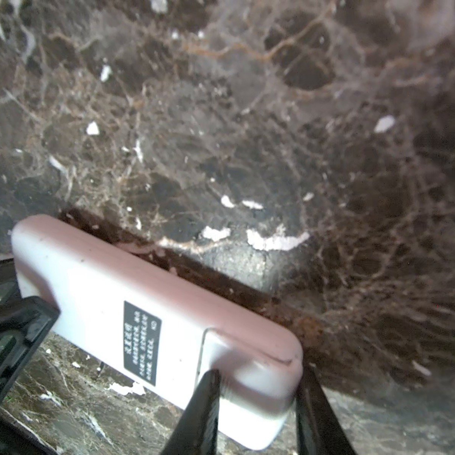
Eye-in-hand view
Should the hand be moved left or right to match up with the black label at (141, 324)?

Going by the photo, left.

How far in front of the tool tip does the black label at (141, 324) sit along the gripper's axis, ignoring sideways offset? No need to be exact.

Estimated 0.01 m.

